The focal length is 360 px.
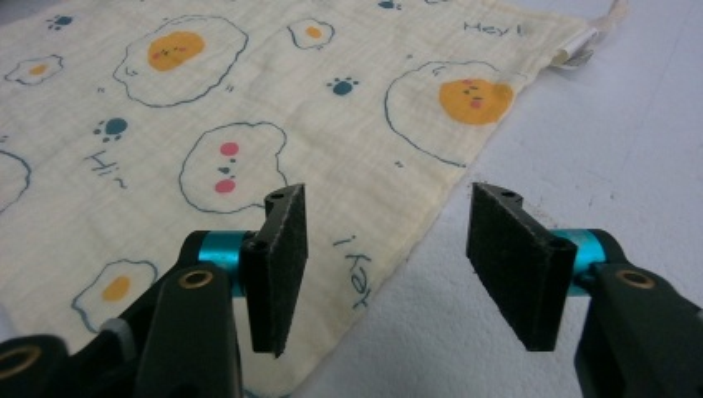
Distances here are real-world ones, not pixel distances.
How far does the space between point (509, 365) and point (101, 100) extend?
0.225m

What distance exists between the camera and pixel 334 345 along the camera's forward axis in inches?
4.61

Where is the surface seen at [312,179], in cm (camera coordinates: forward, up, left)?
(15.6, 0.8, 1.7)

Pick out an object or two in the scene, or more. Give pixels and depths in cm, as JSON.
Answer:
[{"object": "cloth", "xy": [249, 106], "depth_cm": 18.4}]

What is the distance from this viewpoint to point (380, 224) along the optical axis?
0.142m

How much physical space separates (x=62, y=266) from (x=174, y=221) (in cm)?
4.3

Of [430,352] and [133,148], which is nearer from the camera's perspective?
[430,352]

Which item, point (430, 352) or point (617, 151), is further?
point (617, 151)

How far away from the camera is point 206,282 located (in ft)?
0.211

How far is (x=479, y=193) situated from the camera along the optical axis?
0.316 ft

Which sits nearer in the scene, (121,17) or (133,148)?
(133,148)

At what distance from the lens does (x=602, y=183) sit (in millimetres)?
150

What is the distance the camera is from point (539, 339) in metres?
0.072

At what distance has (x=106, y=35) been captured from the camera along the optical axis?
22.7cm

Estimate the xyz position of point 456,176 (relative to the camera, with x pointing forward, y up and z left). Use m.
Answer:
(0.154, 0.009, -0.045)

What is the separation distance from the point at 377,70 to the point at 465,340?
0.469 feet

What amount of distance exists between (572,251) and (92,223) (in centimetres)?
16.9

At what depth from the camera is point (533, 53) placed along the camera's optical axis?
20.1 centimetres
